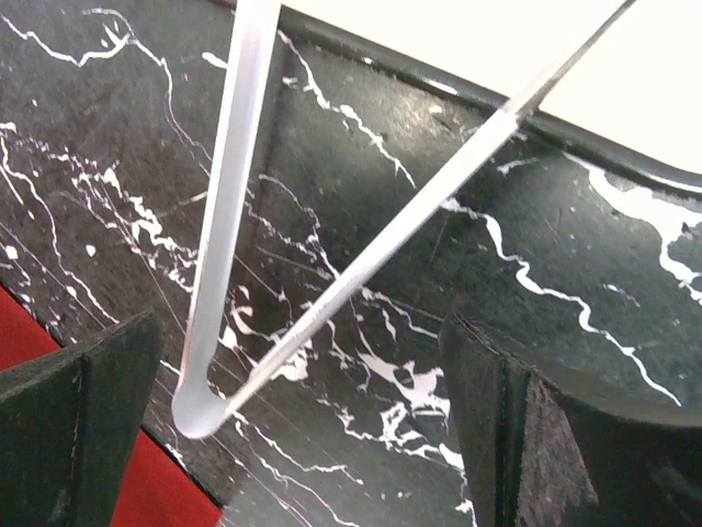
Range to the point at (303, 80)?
6.1 inches.
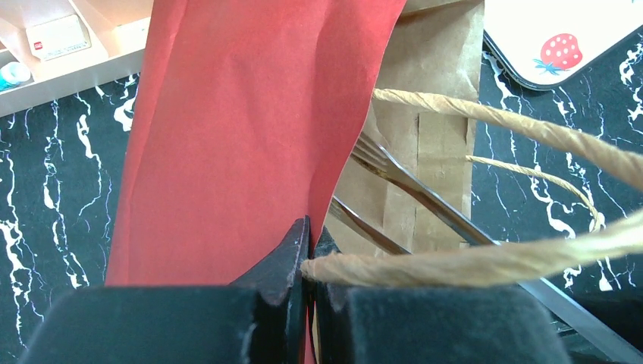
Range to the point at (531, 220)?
14.9 inches.
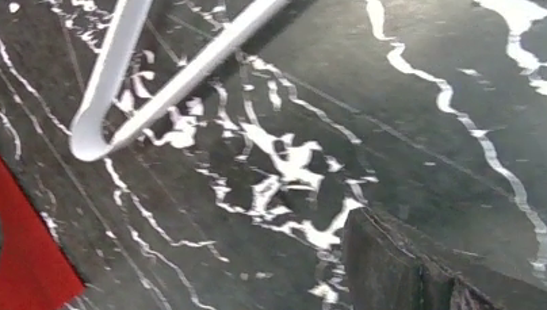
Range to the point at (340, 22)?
9.0 inches.
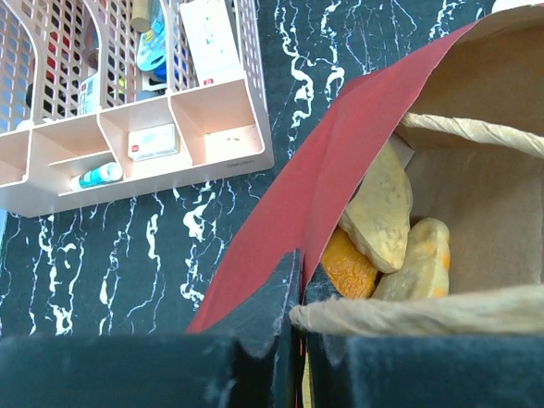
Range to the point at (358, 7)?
19.8 inches.
